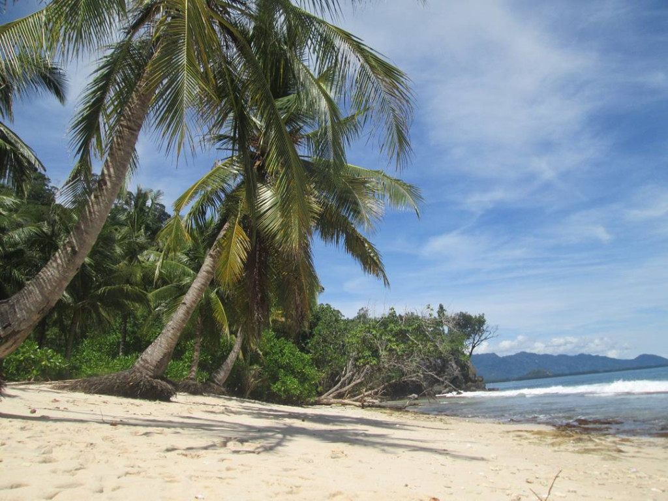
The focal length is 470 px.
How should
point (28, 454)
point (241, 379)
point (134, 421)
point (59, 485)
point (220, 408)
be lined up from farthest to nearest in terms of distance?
point (241, 379), point (220, 408), point (134, 421), point (28, 454), point (59, 485)

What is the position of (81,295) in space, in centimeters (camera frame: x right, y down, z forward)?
(-897, 159, 1650)

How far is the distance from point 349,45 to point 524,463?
6.06 metres

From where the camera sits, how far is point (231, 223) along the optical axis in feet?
34.1

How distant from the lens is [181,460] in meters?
3.62

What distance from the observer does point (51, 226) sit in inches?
614

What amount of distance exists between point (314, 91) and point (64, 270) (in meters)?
4.02

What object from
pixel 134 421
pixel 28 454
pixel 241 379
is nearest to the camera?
pixel 28 454

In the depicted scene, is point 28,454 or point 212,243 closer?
point 28,454

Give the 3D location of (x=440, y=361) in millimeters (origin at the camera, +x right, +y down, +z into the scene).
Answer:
(10600, 11054, 46219)

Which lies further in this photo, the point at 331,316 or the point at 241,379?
the point at 331,316

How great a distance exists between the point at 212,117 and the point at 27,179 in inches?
394

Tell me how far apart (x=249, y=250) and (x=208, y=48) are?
5171 mm

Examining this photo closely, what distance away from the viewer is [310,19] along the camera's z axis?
6.18 meters

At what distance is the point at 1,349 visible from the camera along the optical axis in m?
4.91

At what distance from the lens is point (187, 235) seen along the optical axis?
10734 mm

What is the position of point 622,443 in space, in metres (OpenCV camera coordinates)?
(6.00, 4.01, 9.67)

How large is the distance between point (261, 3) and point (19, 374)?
36.1 ft

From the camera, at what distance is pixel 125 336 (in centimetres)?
1922

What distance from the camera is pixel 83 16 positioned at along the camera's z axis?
4965 millimetres

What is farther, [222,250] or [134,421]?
[222,250]

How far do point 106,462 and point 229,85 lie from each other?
5126mm

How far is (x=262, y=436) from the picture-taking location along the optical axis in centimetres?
575
